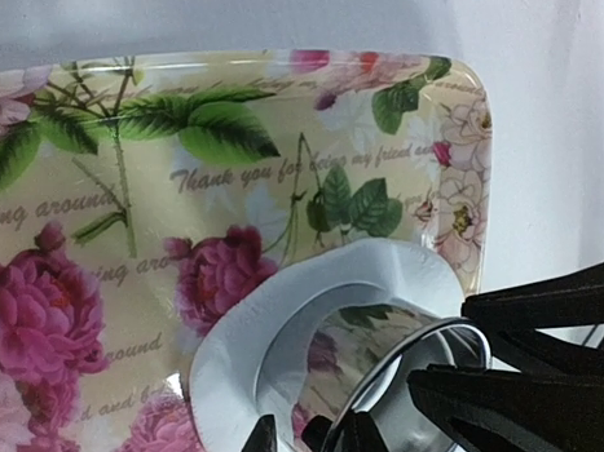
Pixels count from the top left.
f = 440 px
Q1. Could you work out the distance between the point at <527, 404> and the point at <335, 319> in inches? Round it.
A1. ~2 inches

Q2. What depth would a depth sensor at the camera report for the point at <210, 400> in inches? Round it.
A2. ~5 inches

Q3. The point at <335, 319> — depth in inches? Round it.
A3. ~5 inches

Q4. the camera and the point at <351, 13> less than 7.5 inches apart? Write 1 for yes and 0 for no.
A4. 1

Q5. how far is it the point at <374, 30> to the point at <210, 400>
Answer in inches. Round it.
A5. ~5 inches

